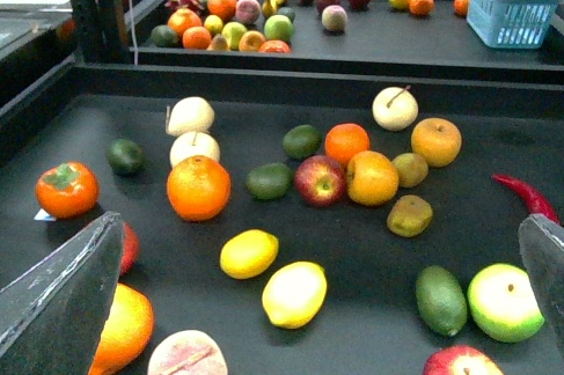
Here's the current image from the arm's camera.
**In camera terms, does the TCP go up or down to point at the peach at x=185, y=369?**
down

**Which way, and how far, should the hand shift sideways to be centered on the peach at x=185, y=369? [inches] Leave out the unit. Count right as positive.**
-3.9

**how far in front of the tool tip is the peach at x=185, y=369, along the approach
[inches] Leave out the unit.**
7.4

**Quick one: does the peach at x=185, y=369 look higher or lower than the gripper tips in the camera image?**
lower

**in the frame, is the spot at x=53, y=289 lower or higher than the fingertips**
lower

